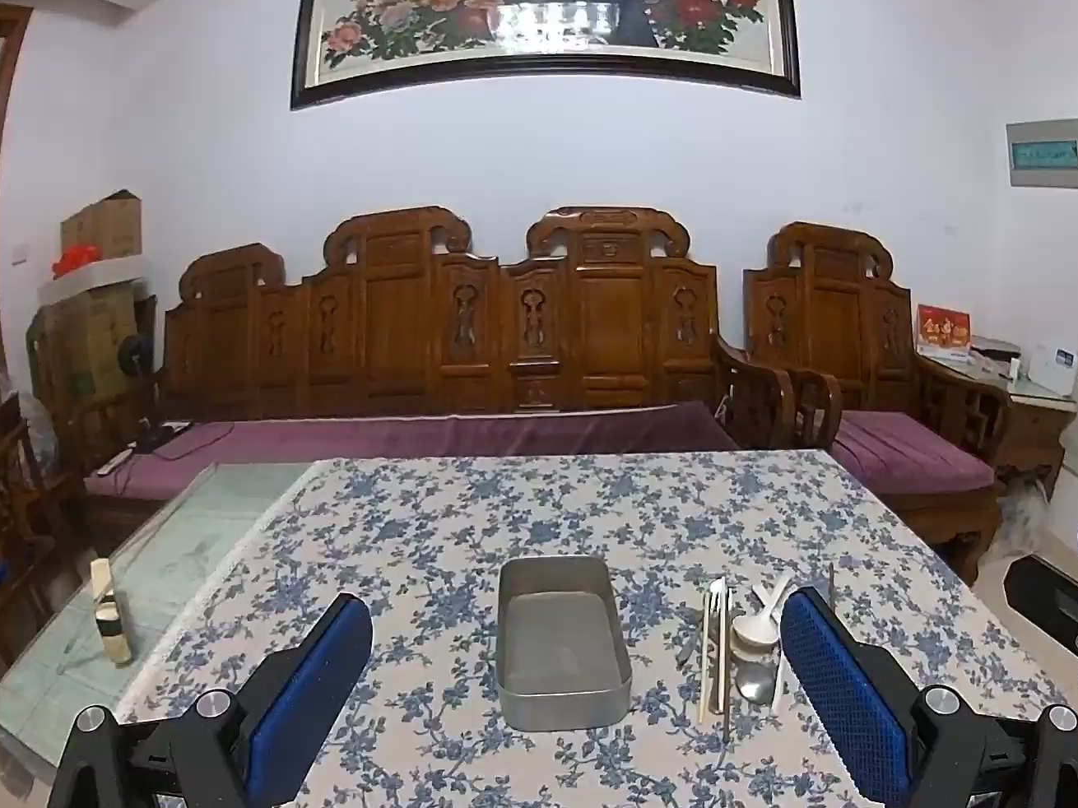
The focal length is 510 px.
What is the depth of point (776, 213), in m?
1.499
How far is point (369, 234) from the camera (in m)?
1.476
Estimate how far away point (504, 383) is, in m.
1.575
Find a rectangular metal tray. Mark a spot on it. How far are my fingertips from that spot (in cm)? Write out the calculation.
Where the fingertips would meet: pixel (575, 585), depth ≈ 13.1 cm
Rectangular metal tray: pixel (562, 703), depth ≈ 39.5 cm
Ahead = object depth − fingertip depth = 39.5 − 13.1 = 26.4 cm
Right of the fingertips ≈ -1.1 cm
Down from the fingertips ≈ 17.9 cm
Total distance = √(ahead² + right² + down²) = √(26.4² + (-1.1)² + 17.9²) = 31.9 cm
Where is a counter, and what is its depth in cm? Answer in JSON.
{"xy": [429, 798], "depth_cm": 33.4}
